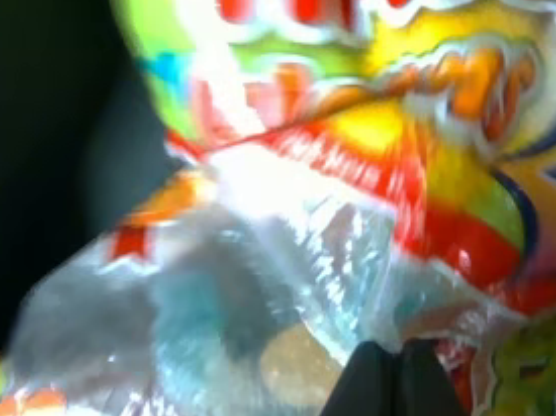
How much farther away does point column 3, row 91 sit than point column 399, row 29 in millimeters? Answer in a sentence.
Depth-wise, point column 3, row 91 exceeds point column 399, row 29 by 23 millimeters.
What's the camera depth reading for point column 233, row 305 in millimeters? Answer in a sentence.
Point column 233, row 305 appears at a camera distance of 108 millimeters.
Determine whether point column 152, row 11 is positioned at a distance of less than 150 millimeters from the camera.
yes
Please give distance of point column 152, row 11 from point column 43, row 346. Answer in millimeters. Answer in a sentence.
The real-world distance between point column 152, row 11 and point column 43, row 346 is approximately 58 millimeters.
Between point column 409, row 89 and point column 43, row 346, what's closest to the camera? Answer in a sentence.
Between point column 43, row 346 and point column 409, row 89, the nearer to the camera turns out to be point column 409, row 89.
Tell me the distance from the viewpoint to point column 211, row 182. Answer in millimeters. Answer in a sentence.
By my estimate, point column 211, row 182 is 107 millimeters from the camera.
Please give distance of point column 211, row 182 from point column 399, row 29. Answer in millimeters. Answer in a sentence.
From point column 211, row 182 to point column 399, row 29 it is 39 millimeters.
